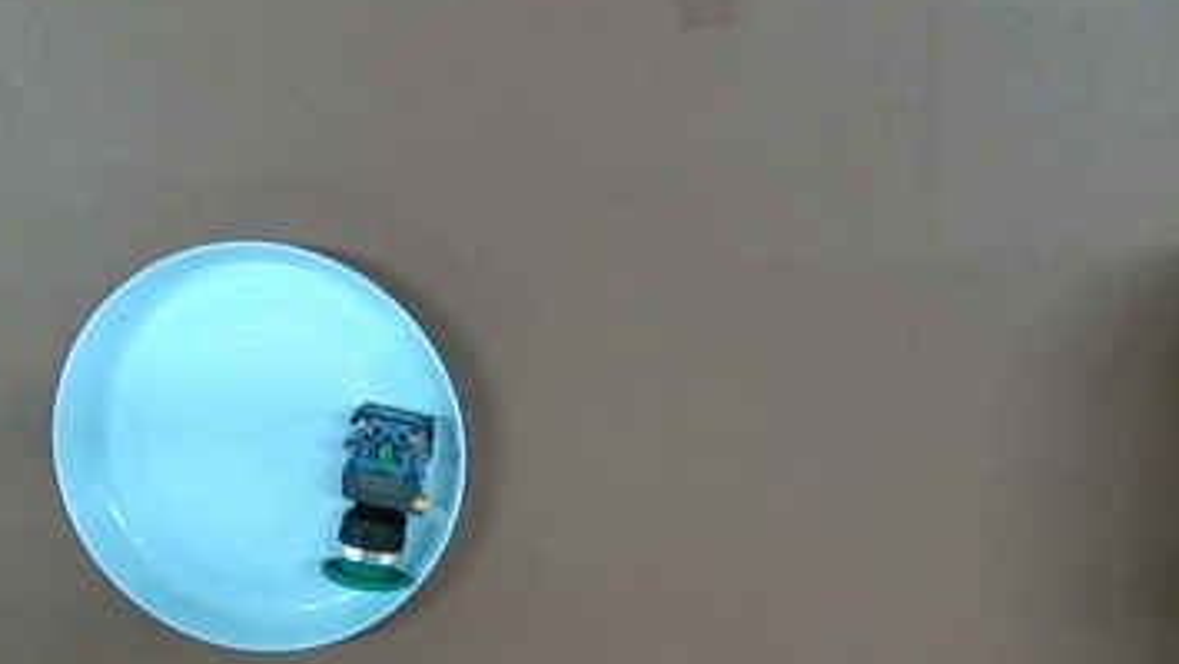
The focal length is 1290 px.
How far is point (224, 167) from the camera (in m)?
0.560
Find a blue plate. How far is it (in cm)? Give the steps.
Pixel: (217, 373)
Edge pixels: (54, 446), (463, 446)
Apparent span = 463 - 54 = 409 px
Physical span ~ 18.3 cm
Distance from the camera = focal length * physical span / apparent span = 1290 * 18.3 / 409 = 57.7 cm
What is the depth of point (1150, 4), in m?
0.524
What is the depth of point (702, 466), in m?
0.574
